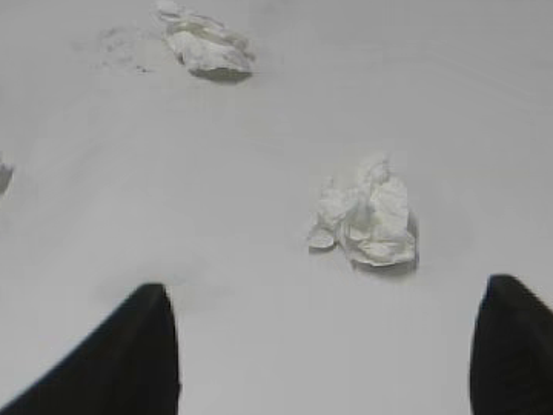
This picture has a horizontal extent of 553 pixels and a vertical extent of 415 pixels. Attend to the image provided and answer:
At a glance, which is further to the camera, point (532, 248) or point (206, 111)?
point (206, 111)

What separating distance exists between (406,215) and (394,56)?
12.9cm

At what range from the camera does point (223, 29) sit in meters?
0.468

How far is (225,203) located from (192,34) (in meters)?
0.122

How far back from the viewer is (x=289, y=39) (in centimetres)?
48.1

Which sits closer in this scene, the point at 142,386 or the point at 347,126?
the point at 142,386

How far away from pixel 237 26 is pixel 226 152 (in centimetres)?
10.7

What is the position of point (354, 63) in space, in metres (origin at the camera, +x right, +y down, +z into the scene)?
(0.048, -0.090, 0.465)

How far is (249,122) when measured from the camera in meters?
0.442

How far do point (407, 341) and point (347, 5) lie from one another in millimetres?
246

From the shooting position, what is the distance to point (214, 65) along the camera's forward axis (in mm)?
458

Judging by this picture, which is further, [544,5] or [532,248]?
[544,5]

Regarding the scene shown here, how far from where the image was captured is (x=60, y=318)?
37.6cm

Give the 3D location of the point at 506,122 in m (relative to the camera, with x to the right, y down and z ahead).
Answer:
(0.134, -0.050, 0.429)

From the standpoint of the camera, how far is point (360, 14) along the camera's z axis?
491 millimetres

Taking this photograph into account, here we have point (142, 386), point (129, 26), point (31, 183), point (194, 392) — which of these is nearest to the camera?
point (142, 386)

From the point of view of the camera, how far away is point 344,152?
42.4 centimetres

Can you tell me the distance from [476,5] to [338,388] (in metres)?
0.281

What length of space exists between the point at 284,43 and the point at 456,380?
0.794ft

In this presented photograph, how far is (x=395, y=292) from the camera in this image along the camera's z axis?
37.0 centimetres

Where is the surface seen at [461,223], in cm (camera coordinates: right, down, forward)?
(9.7, 0.9, 39.0)

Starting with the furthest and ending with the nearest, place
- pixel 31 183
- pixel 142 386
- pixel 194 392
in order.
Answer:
pixel 31 183, pixel 194 392, pixel 142 386

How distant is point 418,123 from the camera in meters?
0.433
